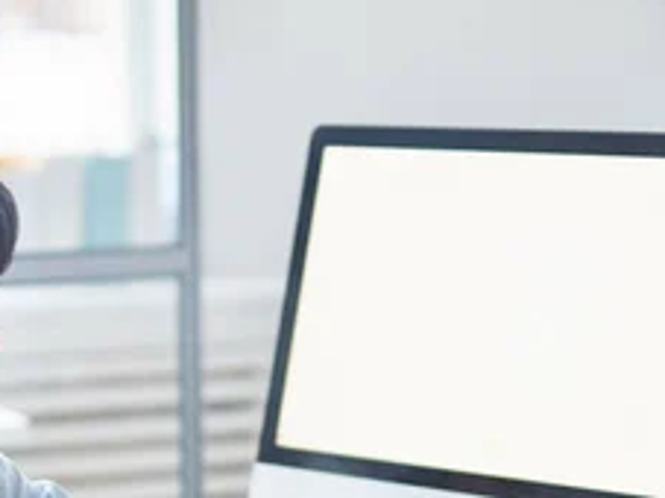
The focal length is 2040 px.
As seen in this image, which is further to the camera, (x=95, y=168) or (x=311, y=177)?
(x=95, y=168)

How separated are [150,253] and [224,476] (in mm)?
1154

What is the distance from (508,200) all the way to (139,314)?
3.70 feet

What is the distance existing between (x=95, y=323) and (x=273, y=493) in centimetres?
96

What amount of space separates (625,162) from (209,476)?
7.25ft

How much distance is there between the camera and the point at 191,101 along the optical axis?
289cm

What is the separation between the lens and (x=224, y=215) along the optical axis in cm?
403

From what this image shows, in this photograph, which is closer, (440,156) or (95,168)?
(440,156)

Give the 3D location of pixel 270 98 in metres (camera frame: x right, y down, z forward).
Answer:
(-0.12, -0.30, 4.05)

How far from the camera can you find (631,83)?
4425mm

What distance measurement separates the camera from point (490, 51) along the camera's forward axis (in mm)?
4299

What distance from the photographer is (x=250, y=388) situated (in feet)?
13.1

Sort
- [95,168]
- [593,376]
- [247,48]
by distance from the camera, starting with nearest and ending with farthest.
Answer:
[593,376] → [95,168] → [247,48]

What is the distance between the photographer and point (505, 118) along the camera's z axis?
171 inches

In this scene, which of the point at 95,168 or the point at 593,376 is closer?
the point at 593,376

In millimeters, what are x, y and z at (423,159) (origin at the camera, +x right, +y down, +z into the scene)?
(87, -85, 1967)

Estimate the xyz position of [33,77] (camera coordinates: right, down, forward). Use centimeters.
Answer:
(-43, -25, 300)

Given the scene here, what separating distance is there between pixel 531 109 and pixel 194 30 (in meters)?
1.58

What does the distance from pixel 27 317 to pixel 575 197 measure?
1263mm

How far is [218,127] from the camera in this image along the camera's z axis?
13.1 feet

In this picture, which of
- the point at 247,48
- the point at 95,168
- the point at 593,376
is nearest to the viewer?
the point at 593,376

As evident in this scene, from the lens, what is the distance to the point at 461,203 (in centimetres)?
193

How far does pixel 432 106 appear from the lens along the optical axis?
4.24 meters
